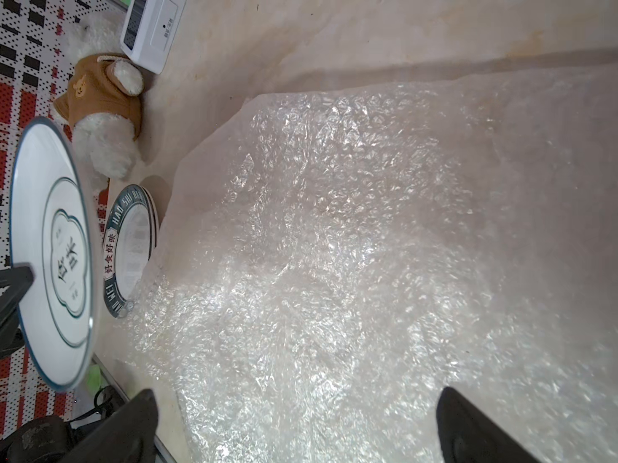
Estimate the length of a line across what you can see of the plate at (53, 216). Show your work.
Physical size ≈ 17.2 cm
Opposite edges: (54, 123), (54, 389)
Size in pixels = 389 - 123 = 266 px
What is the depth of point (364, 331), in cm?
20.7
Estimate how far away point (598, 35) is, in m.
0.144
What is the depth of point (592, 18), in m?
0.146
